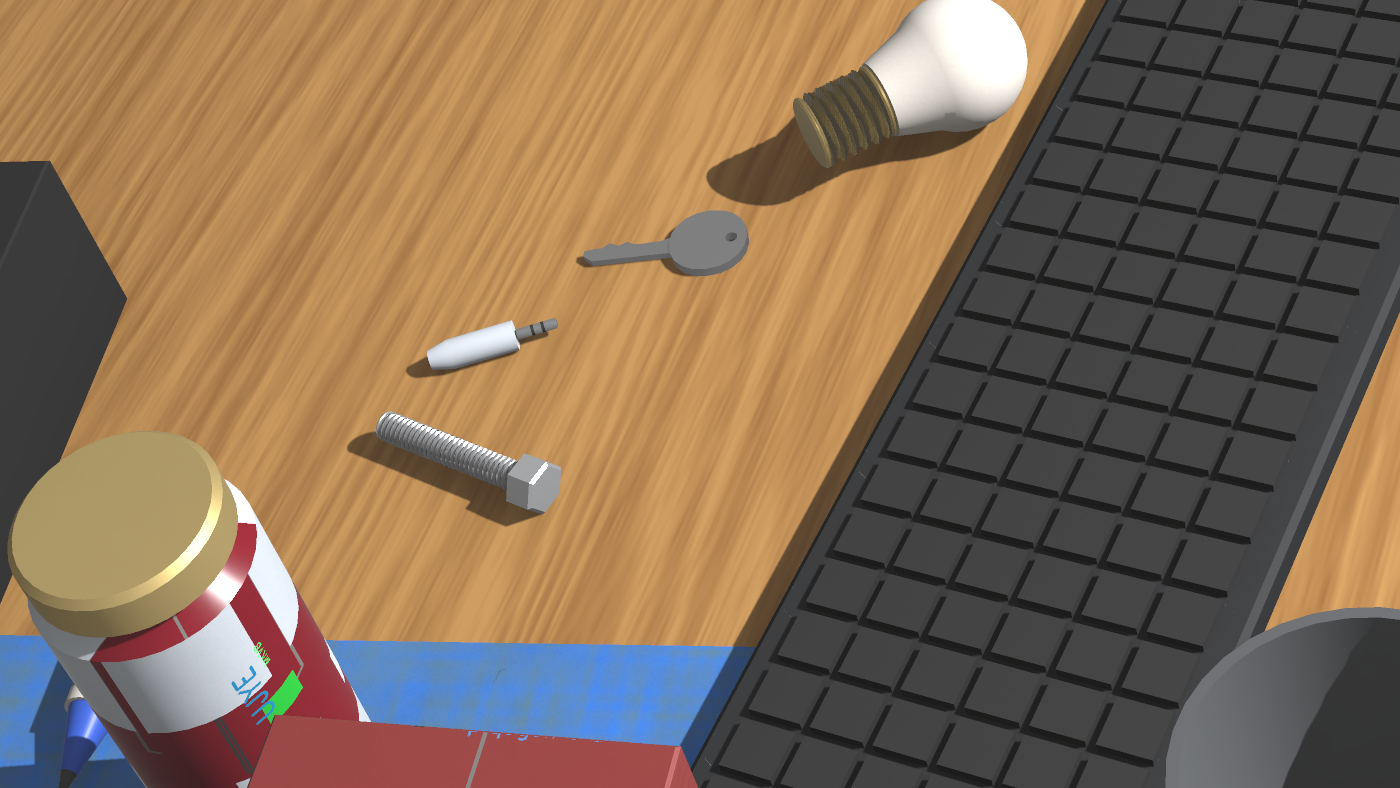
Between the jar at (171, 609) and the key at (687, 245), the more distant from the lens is the key.
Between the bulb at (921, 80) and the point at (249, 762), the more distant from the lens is the bulb at (921, 80).
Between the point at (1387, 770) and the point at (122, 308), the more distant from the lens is the point at (122, 308).
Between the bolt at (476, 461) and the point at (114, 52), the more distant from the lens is the point at (114, 52).
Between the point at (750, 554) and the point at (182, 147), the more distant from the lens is the point at (182, 147).
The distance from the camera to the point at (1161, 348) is 818mm.
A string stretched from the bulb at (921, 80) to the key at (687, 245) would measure 93mm.
